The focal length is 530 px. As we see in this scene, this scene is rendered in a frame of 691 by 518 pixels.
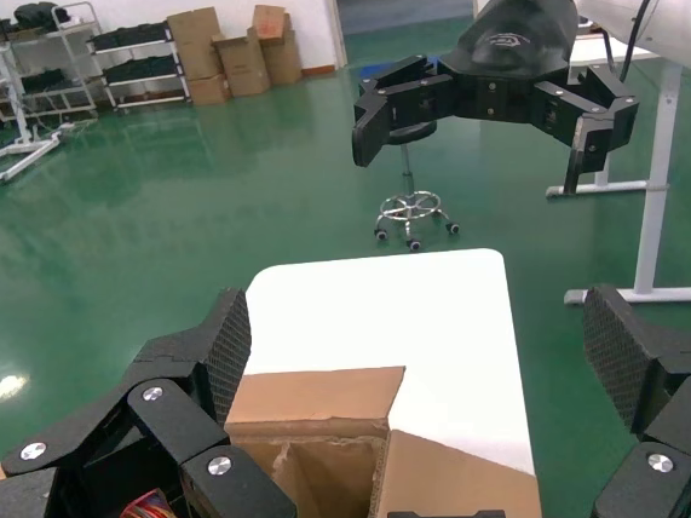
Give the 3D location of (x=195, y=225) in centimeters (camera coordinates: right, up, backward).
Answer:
(-84.3, 18.7, -305.0)

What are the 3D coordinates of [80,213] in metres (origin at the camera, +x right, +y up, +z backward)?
(-1.645, 0.281, -3.395)

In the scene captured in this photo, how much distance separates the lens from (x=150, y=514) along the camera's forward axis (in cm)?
39.9

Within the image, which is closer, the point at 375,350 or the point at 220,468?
the point at 220,468

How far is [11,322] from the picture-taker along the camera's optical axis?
2.514 m

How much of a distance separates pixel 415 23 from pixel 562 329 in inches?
184.67

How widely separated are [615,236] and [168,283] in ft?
6.737

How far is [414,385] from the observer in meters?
0.831

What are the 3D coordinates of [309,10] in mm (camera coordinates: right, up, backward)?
(-324, 2281, -4909)

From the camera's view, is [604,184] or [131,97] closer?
[604,184]

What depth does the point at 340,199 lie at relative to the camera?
3043 mm

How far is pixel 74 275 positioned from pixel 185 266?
1.979 ft

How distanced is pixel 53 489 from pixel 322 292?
1045 mm

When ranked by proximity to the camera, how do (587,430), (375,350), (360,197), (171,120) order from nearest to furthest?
1. (375,350)
2. (587,430)
3. (360,197)
4. (171,120)

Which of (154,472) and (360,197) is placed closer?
(154,472)

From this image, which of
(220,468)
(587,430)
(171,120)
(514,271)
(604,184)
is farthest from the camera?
(171,120)

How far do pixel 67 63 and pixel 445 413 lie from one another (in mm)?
5435

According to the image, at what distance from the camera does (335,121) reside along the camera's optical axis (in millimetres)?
4155

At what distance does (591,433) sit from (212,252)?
199.5cm

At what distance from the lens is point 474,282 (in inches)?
40.99

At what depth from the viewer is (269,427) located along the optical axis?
0.442m

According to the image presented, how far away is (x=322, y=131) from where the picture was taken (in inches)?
158.32

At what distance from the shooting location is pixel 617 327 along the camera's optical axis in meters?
0.130
